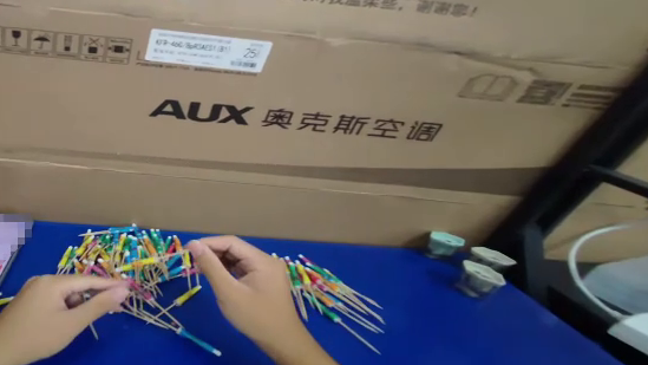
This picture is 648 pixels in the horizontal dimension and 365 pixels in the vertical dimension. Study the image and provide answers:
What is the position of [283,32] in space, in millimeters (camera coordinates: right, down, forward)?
(-31, -228, 460)

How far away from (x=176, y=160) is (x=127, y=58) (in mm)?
206

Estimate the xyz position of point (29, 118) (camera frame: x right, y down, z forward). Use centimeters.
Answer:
(-34.2, -9.6, 38.4)

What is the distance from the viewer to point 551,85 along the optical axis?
68.7 centimetres

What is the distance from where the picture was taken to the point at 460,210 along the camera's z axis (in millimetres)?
795

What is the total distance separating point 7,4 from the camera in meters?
0.282

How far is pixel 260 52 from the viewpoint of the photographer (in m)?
0.459

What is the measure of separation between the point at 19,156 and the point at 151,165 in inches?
7.47

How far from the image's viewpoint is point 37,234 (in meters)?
0.462

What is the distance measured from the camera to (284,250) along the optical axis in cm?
67.4

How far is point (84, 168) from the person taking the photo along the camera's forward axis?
462 mm

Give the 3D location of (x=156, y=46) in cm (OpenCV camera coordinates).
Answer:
(-16.4, -20.1, 39.3)

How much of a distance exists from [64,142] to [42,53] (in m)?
0.163

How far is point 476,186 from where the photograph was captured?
78.7cm

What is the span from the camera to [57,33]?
1.078 ft

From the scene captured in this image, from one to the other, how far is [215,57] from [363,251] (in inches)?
19.28
